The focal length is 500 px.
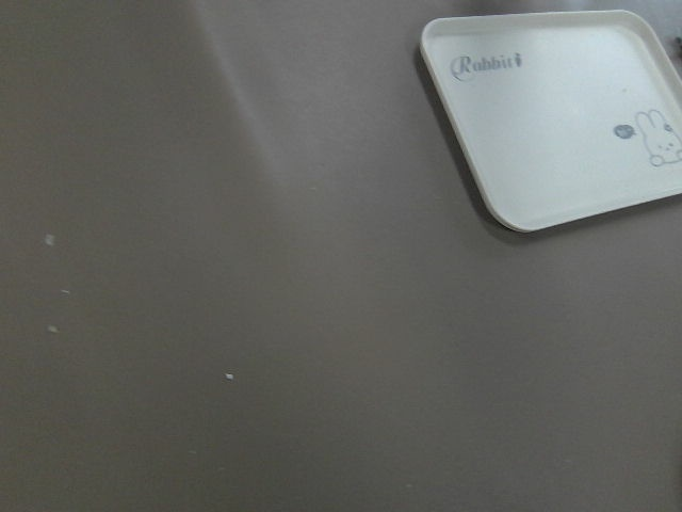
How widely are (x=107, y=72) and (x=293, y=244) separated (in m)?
0.20

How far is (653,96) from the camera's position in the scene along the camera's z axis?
54.6cm

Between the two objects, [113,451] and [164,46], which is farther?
[164,46]

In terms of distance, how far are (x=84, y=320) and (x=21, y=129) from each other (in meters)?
0.15

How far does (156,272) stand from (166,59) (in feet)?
0.59

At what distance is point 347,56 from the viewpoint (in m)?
0.45

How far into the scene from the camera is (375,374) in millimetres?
365

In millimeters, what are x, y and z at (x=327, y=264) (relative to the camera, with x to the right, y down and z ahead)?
(-11, 4, 383)

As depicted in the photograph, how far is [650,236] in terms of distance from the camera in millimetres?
482

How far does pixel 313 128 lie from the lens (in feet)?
1.37

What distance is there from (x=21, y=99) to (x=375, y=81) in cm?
28.3

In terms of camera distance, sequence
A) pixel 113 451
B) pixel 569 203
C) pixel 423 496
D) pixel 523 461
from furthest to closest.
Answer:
1. pixel 569 203
2. pixel 523 461
3. pixel 423 496
4. pixel 113 451

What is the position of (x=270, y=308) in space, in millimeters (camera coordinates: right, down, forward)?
(-52, 36, 360)

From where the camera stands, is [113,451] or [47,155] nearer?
[113,451]

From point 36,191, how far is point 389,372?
0.28 m

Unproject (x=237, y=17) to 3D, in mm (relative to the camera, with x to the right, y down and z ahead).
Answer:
(-91, -211, 433)

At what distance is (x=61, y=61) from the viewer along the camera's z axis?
37.7cm

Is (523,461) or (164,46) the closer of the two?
(523,461)

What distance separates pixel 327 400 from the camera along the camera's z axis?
35.0cm

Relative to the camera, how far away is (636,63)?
0.56m

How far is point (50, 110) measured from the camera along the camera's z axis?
0.36 metres

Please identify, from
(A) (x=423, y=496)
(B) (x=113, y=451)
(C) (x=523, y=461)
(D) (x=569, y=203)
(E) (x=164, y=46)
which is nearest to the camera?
(B) (x=113, y=451)

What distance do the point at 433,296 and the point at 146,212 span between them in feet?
0.74
